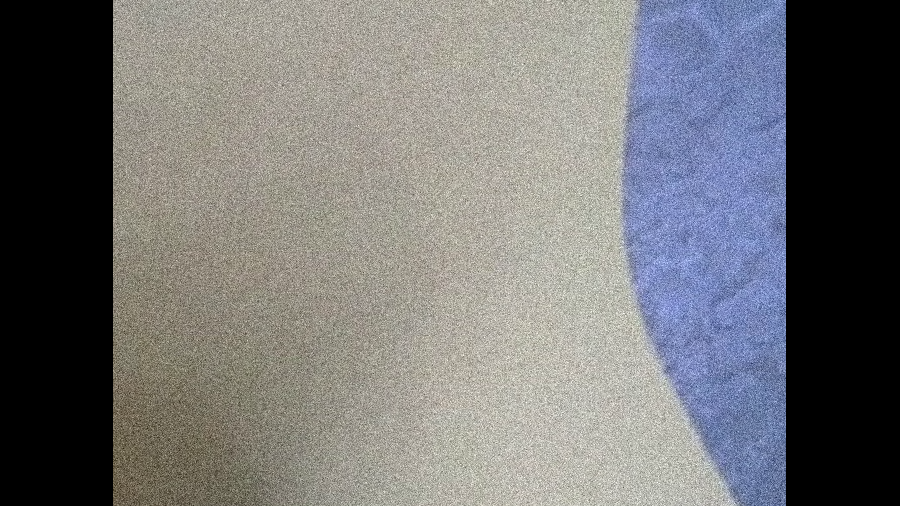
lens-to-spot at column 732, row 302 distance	0.148 meters
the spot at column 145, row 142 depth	0.088 meters
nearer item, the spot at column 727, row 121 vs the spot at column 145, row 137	The spot at column 145, row 137
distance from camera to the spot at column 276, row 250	0.097 meters
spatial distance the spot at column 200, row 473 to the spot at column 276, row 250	0.022 meters
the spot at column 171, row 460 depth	0.091 meters
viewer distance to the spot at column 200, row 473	0.093 meters
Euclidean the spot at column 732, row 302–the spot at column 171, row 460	0.086 meters
